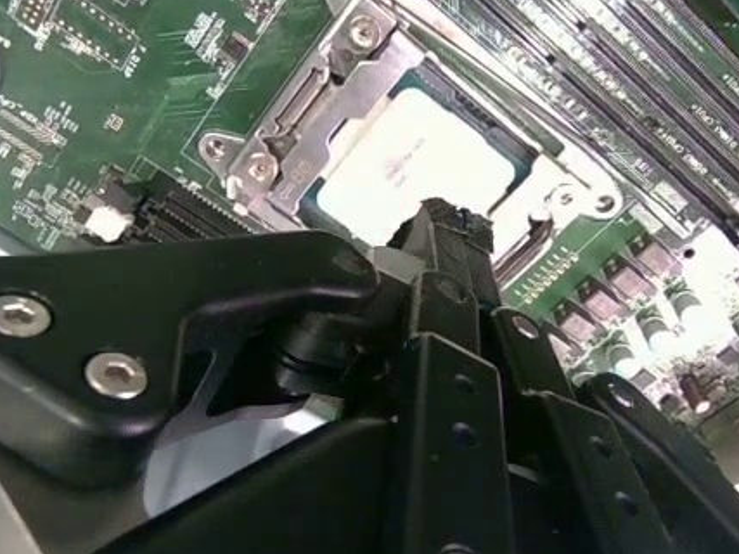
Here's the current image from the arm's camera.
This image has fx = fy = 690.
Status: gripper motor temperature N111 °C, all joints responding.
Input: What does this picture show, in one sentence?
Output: It shows a black robotic gripper positioned over a green computer motherboard with a processor in its socket.
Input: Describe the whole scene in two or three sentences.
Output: A black mechanical gripper reaches in from the bottom and left, over a green circuit board. Its fingertips are near a shiny square processor held in a metal socket frame. Long parallel slots run across the upper right, and small electronic components are scattered around the board.
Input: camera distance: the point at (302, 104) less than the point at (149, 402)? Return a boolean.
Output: false
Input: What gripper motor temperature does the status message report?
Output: N111 °C
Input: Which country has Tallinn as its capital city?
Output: Tallinn is the capital of Estonia.
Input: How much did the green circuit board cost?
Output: Can't tell from the photo.
